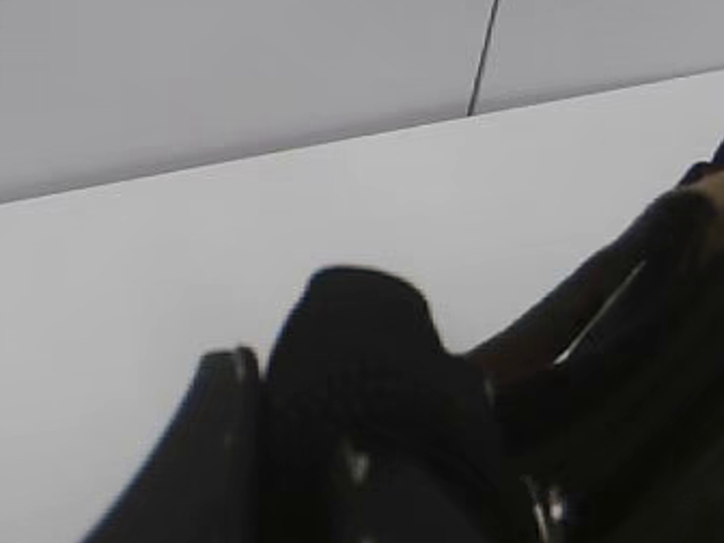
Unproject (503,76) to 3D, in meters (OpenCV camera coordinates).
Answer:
(0.079, -0.110, 0.596)

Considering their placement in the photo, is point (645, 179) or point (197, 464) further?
point (645, 179)

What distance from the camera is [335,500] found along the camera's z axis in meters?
0.089

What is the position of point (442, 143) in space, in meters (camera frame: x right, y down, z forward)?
(0.042, -0.066, 0.546)

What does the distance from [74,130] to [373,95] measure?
0.536ft

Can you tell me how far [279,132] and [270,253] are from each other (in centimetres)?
9.9

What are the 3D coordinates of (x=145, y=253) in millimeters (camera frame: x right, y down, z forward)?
(-92, -7, 447)

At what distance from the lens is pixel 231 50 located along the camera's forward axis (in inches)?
19.25

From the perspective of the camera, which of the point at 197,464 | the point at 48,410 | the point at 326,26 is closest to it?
the point at 197,464

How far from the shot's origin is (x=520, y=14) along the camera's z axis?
572 millimetres

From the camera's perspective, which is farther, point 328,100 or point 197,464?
point 328,100

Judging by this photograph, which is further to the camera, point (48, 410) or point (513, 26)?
point (513, 26)

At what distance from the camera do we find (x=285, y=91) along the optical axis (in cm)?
52.2

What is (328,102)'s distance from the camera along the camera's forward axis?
54.0cm

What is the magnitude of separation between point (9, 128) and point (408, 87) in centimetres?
21.4

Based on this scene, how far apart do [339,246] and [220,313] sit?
0.070 meters

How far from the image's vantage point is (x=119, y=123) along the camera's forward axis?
482 millimetres

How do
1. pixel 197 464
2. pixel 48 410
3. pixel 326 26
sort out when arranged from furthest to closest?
pixel 326 26
pixel 48 410
pixel 197 464

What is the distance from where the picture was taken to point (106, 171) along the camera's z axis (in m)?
0.495

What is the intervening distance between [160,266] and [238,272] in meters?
0.033

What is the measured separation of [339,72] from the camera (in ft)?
1.744

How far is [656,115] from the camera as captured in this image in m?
0.595

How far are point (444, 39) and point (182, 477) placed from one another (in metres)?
0.488
